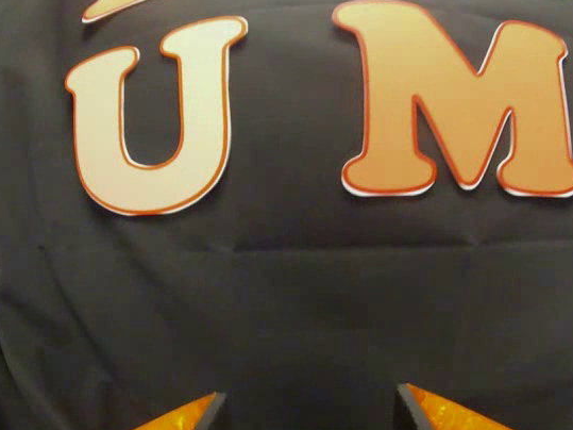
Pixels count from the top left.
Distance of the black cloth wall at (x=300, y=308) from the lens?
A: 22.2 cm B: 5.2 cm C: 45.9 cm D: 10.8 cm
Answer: C: 45.9 cm
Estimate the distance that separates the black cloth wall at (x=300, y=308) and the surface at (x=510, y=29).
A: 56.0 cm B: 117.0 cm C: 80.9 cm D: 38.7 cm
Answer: A: 56.0 cm
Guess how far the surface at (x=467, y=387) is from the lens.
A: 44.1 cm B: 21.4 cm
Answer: A: 44.1 cm
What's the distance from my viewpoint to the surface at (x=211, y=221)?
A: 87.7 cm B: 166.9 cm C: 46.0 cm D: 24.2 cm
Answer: C: 46.0 cm
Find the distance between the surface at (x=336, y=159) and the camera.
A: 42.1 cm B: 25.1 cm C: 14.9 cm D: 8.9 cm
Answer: A: 42.1 cm
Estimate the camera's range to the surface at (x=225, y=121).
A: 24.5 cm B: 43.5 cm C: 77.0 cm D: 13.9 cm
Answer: B: 43.5 cm
